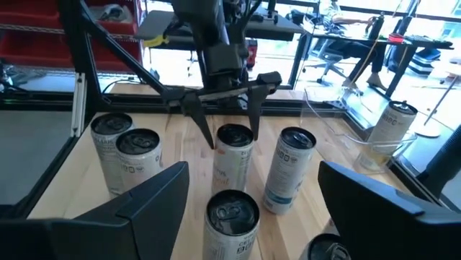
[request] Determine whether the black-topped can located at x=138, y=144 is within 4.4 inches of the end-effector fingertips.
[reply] No.
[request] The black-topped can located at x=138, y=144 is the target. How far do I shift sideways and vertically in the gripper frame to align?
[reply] Left 5.5 inches / down 2.8 inches.
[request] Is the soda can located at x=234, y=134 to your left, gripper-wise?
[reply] Yes.
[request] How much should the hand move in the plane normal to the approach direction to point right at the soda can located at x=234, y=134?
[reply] Left 0.5 inches / down 2.6 inches.
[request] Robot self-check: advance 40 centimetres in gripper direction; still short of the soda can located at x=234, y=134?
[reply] No.
